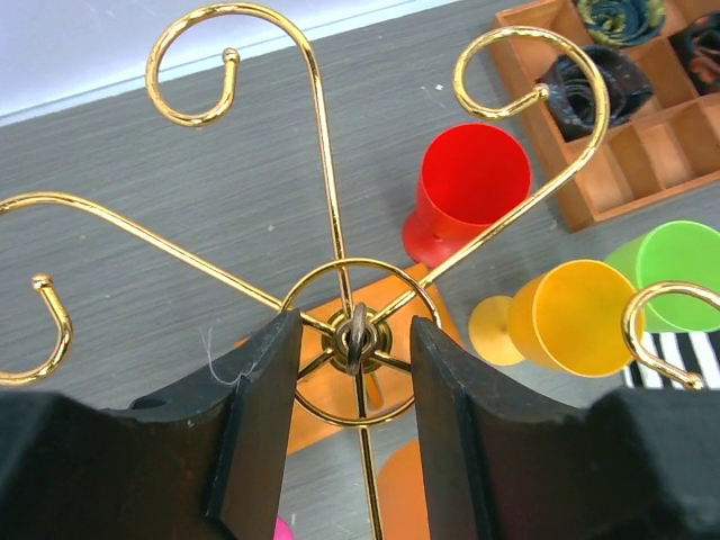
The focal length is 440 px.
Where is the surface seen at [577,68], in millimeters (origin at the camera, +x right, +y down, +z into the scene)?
(239, -225, 480)

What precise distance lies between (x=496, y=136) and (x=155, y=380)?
15.63 inches

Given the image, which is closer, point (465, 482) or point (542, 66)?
point (465, 482)

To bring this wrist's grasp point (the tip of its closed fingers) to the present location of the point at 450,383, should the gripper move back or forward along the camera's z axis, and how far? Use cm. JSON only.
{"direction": "back", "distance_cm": 6.2}

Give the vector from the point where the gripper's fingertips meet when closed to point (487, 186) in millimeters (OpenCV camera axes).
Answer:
(113, -91, 232)

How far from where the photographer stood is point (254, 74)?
51.8 centimetres

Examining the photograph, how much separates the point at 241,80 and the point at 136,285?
0.263 meters

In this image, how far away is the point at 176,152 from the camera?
49.6 centimetres

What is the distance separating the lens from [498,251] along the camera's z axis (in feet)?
1.605

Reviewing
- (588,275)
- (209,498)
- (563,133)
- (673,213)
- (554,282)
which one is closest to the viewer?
(209,498)

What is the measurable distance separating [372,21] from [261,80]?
0.157 meters

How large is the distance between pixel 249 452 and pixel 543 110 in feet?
1.613

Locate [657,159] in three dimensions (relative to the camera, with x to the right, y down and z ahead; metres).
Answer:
(0.352, -0.133, 0.515)

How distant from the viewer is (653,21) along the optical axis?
492mm

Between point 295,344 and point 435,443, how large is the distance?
58 mm

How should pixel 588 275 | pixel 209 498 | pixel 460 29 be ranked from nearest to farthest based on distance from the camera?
pixel 209 498, pixel 588 275, pixel 460 29

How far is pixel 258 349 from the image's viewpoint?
0.107m

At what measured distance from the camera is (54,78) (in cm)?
48.8

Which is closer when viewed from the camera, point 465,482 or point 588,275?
point 465,482

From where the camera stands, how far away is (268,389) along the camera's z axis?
10.1 centimetres

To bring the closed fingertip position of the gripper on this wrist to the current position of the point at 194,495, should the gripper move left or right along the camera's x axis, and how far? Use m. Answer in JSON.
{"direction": "left", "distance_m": 0.021}

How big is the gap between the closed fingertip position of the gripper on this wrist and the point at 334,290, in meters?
0.325

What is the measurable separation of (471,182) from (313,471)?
319mm

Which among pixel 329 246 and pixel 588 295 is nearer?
pixel 588 295

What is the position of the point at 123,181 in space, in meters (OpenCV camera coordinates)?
(-0.264, -0.101, 0.487)

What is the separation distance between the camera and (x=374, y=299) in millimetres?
462

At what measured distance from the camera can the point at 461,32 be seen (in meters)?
0.541
